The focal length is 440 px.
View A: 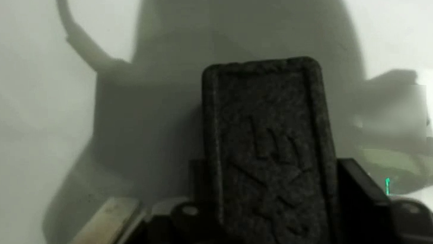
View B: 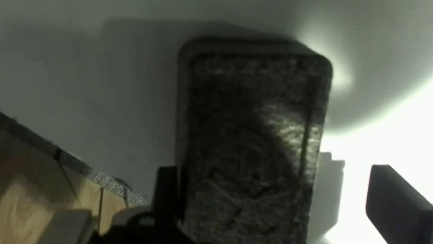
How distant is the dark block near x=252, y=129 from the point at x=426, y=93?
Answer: approx. 87 millimetres
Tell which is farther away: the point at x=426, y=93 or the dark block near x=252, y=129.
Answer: the point at x=426, y=93
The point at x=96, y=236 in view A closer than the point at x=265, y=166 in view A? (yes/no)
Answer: yes
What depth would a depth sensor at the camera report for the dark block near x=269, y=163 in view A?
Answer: approx. 163 millimetres
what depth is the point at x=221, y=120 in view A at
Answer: approx. 168 millimetres
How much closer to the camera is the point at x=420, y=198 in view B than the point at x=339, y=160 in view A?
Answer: 31 millimetres
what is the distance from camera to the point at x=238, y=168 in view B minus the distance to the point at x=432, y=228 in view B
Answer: approx. 35 millimetres
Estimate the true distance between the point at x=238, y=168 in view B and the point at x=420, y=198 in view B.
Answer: approx. 58 millimetres
